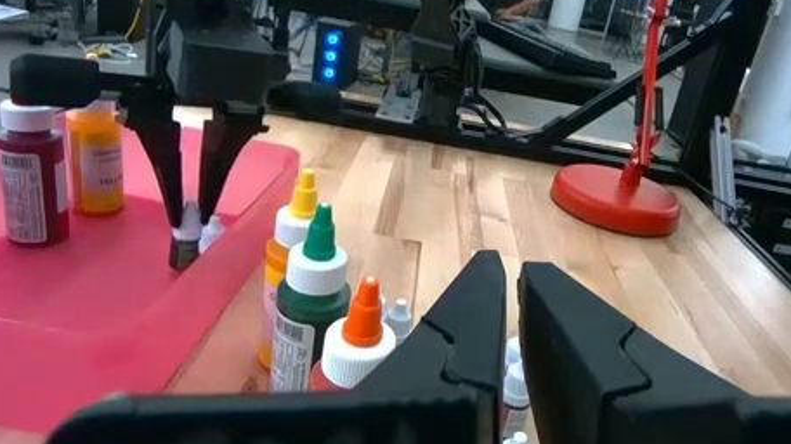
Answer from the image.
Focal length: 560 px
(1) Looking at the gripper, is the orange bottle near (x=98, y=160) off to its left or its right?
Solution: Left.
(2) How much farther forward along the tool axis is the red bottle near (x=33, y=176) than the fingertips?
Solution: Approx. 25.7 cm.
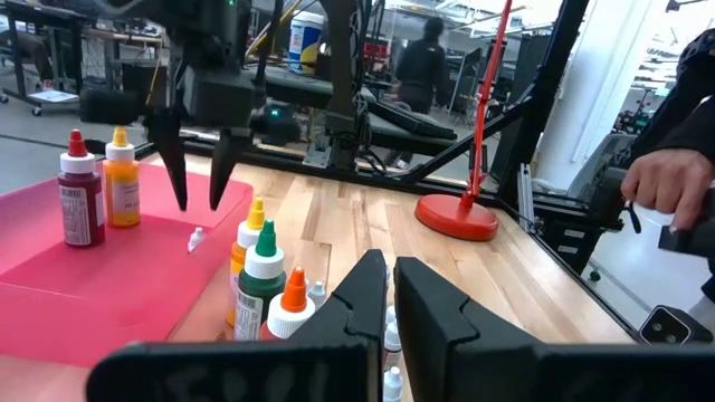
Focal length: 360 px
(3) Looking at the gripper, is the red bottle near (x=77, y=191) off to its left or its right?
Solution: Left.
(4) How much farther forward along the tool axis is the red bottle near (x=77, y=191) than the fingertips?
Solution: Approx. 25.5 cm.
